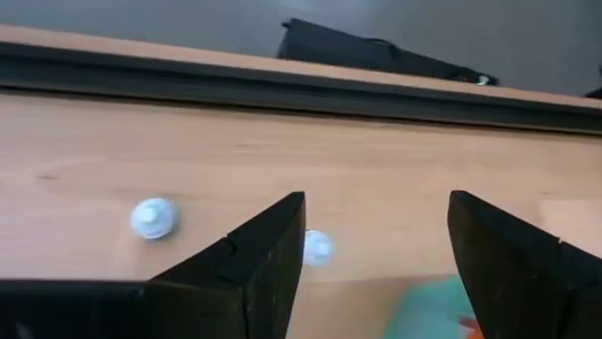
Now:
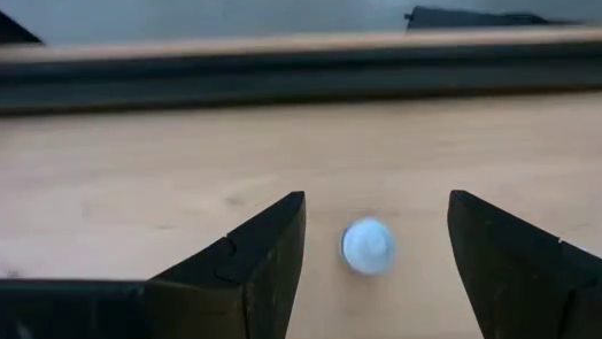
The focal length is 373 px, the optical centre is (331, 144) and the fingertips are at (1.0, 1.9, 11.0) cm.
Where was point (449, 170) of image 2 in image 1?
[245, 167]
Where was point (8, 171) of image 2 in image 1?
out of view
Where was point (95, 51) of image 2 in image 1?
out of view
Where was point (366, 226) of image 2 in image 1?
[155, 204]
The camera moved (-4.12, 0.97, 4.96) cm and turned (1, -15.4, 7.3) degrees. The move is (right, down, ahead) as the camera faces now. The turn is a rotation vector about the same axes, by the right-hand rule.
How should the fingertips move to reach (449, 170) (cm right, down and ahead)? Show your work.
In image 1: (245, 167)
Lens distortion: small
Corrected for the turn = (245, 167) rotated by (-1, 15.4, -7.3) degrees = (350, 177)
Shift in x = 350 - 449 = -99 px
Pixels from centre = 350 - 331 = 19 px
Depth = (focal length × move right - pixels from centre × move ahead) / shift = (373 × (-4.12) - 19 × 4.96) / (-99) = (-1536.76 - 94.24) / (-99) = -1631 / (-99) = 16.5 cm
Right of the camera = (x - centre x) × depth / focal length = (449 - 331) × 16.5 / 373 = 5.2 cm
Down from the camera = (y - centre y) × depth / focal length = (170 - 144) × 16.5 / 373 = 1.2 cm
Offset = (right, down, depth) - fingertips = (5.2, 1.2, 16.5) - (1.0, 1.9, 11.0) = (4.2, -0.7, 5.5) cm
Between the fingers? no
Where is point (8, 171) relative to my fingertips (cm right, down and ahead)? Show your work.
In image 1: out of view, so can't triangulate
Depth ≈ 15.9 cm
Right of the camera ≈ -14.0 cm
Down from the camera ≈ 1.2 cm
Offset = (right, down, depth) - fingertips = (-14.0, 1.2, 15.9) - (1.0, 1.9, 11.0) = (-15.0, -0.7, 4.9) cm
Between the fingers? no
